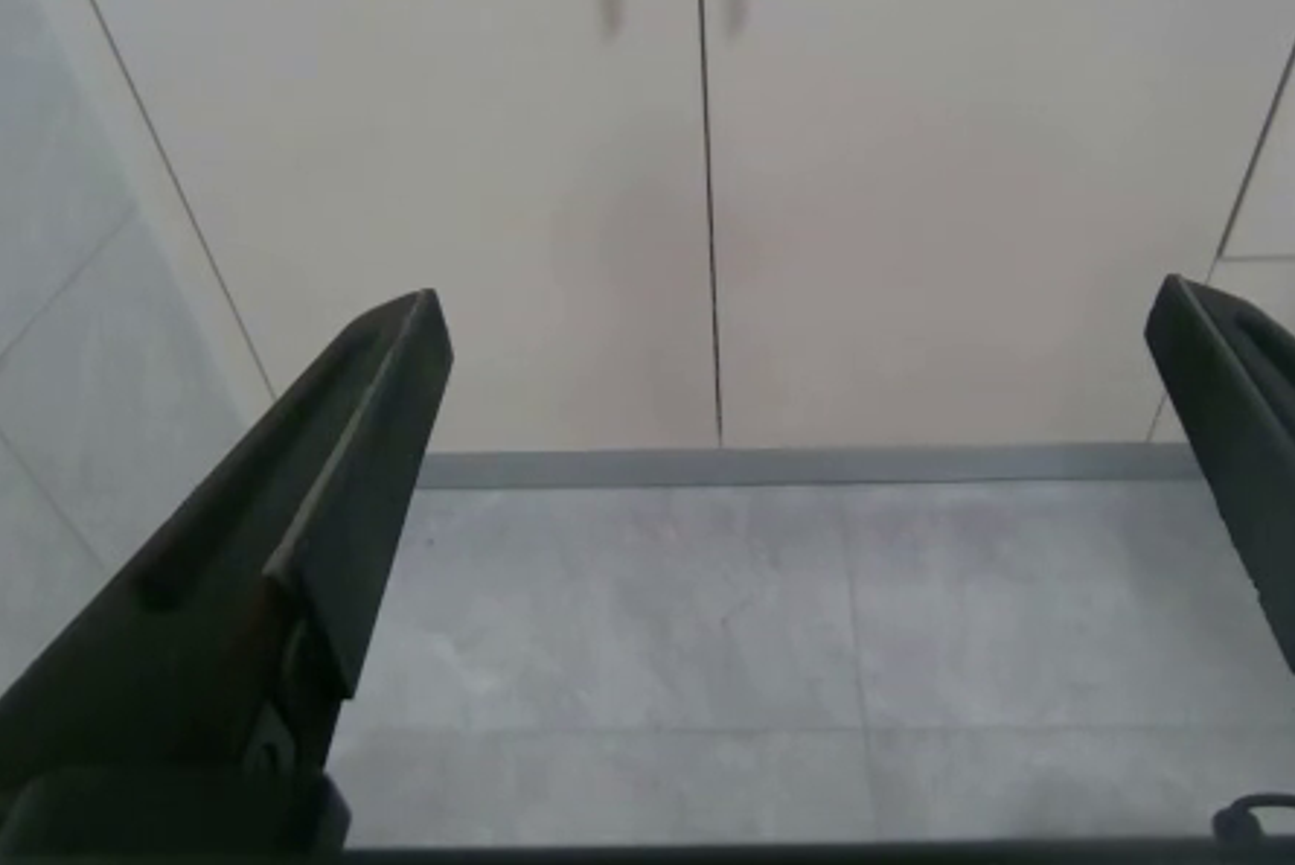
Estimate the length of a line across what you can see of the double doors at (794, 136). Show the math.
True size ≈ 80.0 cm
Edge pixels: (161, 136), (1255, 136)
Size in the image = 1255 - 161 = 1094 px
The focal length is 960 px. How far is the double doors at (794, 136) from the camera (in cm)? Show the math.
Distance from the camera = focal length × true size / size in the image = 960 × 80.0 / 1094 = 70.2 cm
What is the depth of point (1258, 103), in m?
0.675
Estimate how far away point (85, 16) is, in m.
0.628
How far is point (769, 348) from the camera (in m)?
0.834
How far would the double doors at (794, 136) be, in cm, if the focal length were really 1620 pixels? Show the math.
Distance from the camera = focal length × true size / size in the image = 1620 × 80.0 / 1094 = 118.5 cm
